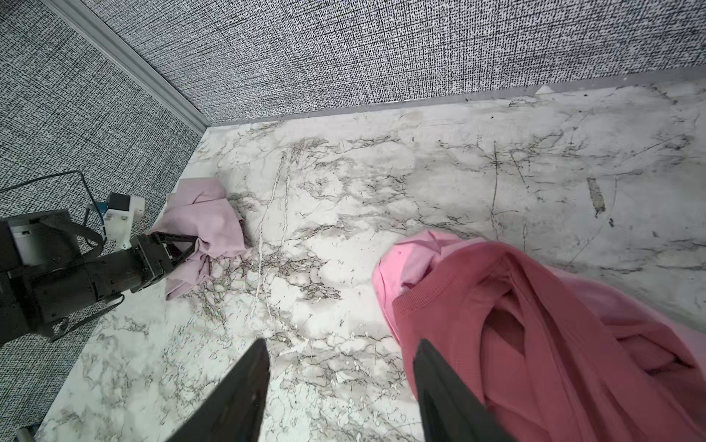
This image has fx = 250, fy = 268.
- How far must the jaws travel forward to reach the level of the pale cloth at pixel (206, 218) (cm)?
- It's 34.3 cm.
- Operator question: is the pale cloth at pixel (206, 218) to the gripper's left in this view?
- yes
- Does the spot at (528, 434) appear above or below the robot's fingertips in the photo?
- The spot at (528, 434) appears below the robot's fingertips in the photo.
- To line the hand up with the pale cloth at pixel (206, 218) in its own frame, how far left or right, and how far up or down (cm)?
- The gripper should go 24.7 cm left and 12.7 cm down.
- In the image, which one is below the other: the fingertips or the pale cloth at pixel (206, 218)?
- The fingertips appear below the pale cloth at pixel (206, 218) in the image.
